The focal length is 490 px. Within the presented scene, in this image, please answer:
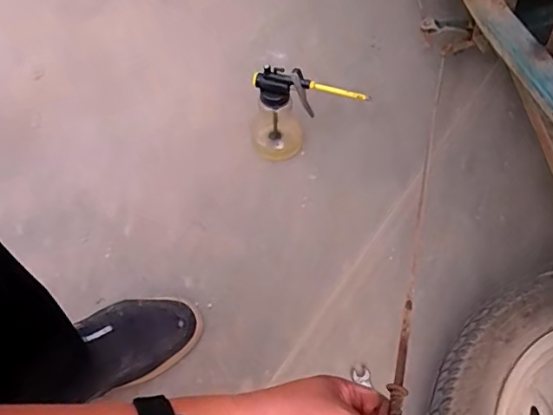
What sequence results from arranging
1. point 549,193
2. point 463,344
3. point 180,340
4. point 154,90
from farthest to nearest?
point 154,90
point 549,193
point 180,340
point 463,344

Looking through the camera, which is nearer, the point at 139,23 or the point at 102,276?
the point at 102,276

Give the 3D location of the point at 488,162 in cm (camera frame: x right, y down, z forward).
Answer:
(31.9, -6.7, 71.5)

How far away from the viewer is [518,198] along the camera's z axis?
68.5cm

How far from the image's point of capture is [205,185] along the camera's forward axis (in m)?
0.75

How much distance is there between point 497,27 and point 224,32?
0.47 meters

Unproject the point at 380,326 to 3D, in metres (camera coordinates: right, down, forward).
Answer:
(0.137, 0.157, 0.634)

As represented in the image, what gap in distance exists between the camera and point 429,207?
0.69 meters

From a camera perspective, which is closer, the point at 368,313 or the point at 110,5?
the point at 368,313

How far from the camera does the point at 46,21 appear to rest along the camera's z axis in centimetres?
92.4

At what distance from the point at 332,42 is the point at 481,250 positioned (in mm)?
423

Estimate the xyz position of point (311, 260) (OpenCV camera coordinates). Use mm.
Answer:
(49, 74, 682)

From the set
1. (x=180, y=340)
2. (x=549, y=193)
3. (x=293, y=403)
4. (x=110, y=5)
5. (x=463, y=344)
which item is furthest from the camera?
(x=110, y=5)

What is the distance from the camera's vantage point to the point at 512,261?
0.64 m

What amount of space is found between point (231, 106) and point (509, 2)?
43.5 cm

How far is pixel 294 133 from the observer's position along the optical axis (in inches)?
29.05

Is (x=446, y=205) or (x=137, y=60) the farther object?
(x=137, y=60)

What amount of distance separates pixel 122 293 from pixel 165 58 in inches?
16.30

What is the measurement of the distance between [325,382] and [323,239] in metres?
0.34

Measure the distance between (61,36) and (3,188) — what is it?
1.025ft

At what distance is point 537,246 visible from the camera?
64.4 cm

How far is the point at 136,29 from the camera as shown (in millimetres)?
906

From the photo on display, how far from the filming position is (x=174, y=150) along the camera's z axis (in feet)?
2.57
